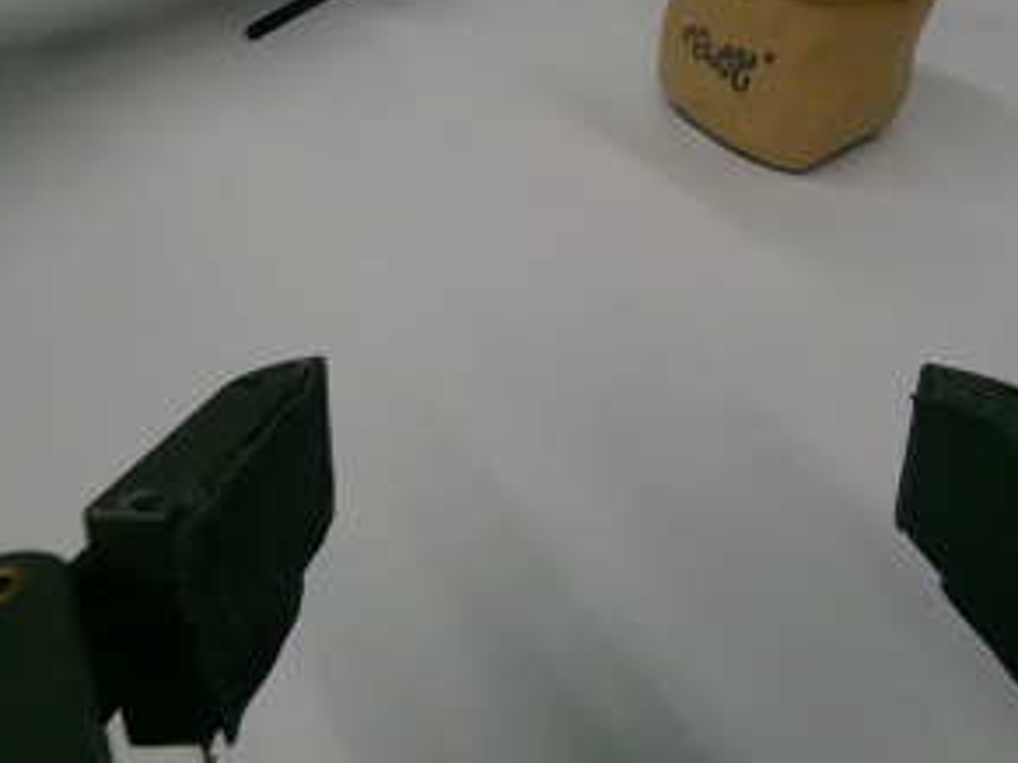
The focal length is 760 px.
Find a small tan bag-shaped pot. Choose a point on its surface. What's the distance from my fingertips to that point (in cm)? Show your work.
Where the fingertips would meet: at (601, 387), depth ≈ 11.2 cm
Small tan bag-shaped pot: at (802, 1), depth ≈ 21.3 cm
Ahead = object depth - fingertip depth = 21.3 - 11.2 = 10.1 cm
Right of the fingertips ≈ 6.5 cm
Down from the fingertips ≈ -10.2 cm
Straight-line distance = √(ahead² + right² + down²) = √(10.1² + 6.5² + (-10.2)²) = 15.8 cm
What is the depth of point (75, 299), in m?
0.229
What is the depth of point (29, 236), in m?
0.252
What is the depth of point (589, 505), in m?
0.171
